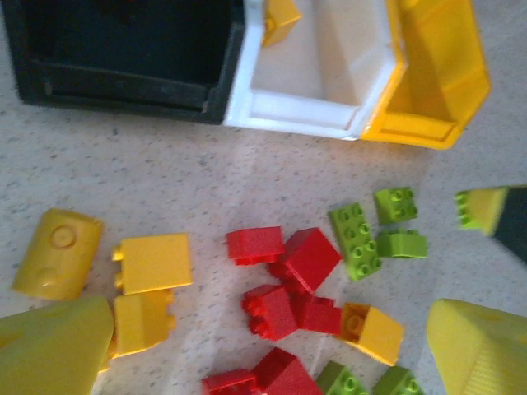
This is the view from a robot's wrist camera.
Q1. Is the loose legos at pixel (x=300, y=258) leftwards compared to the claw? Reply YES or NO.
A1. NO

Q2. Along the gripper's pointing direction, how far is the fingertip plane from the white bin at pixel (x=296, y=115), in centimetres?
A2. Estimated 18 centimetres.

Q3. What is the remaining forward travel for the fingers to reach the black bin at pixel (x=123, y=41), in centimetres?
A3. Something like 19 centimetres.

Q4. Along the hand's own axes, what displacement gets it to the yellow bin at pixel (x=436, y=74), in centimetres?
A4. You'd move 17 centimetres to the right, 4 centimetres up and 29 centimetres forward.

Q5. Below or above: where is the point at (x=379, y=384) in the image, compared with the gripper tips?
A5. In the image, the point at (x=379, y=384) is below the gripper tips.

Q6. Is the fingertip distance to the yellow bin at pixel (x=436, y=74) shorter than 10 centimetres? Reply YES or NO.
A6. NO

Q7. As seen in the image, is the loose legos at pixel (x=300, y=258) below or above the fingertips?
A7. The loose legos at pixel (x=300, y=258) appears above the fingertips in the image.

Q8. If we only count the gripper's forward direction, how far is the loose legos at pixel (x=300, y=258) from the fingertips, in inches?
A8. Approx. 5 inches.

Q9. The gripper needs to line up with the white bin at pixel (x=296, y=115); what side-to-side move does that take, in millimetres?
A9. 21 millimetres to the right, approximately.

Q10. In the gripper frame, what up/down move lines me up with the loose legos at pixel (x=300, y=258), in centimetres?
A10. You'd move 7 centimetres down.

